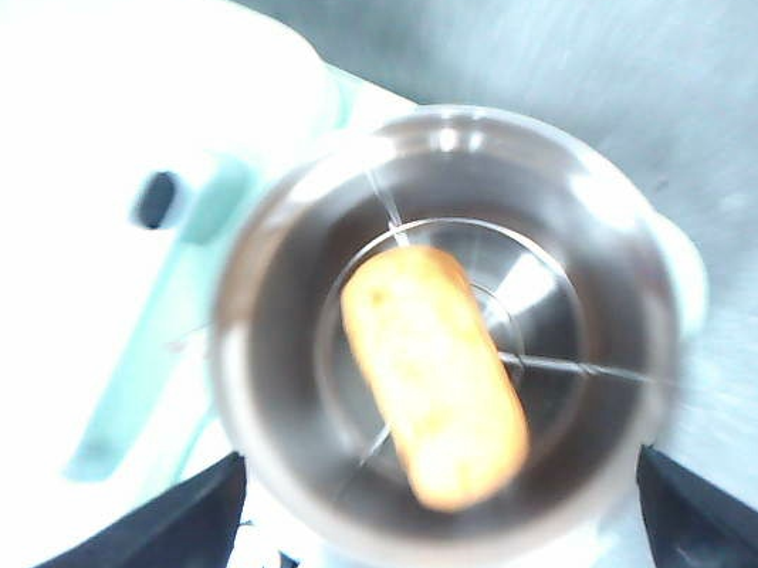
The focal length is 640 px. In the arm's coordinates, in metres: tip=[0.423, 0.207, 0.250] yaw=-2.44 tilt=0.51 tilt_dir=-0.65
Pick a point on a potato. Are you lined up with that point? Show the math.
Potato: at (422, 344)
Spot straight below the gripper: (472, 442)
Gap right in the image ≈ -0.016 m
Gap up in the image ≈ 0.031 m
Image right, in the arm's axes = (cos(yaw), sin(yaw)) = (cos(-2.44), sin(-2.44)) = (-0.764, -0.645)
Image up, in the arm's axes = (-sin(yaw), cos(yaw)) = (0.645, -0.764)
Move = gap right · image right + gap up · image up = -0.016 · (-0.764, -0.645) + 0.031 · (0.645, -0.764) = (0.032, -0.013) m
New position = tip + move = (0.423, 0.207) + (0.032, -0.013) = (0.455, 0.194) m
Distance to move = √(0.032² + (-0.013)²) = 0.035 m
Lined up (within 0.02 m)? 0.035 ≥ 0.02, so no
